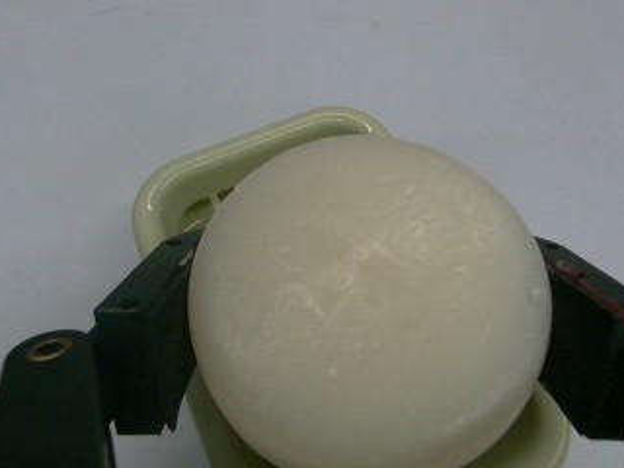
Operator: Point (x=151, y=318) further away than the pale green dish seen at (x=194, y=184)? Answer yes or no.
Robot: no
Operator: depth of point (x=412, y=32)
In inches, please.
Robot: 8.0 in
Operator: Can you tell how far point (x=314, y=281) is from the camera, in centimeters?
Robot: 6.6 cm
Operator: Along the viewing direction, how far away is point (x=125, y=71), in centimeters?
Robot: 18.9 cm
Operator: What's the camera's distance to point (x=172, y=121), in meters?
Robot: 0.177 m
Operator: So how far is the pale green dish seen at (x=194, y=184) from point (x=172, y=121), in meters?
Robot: 0.059 m
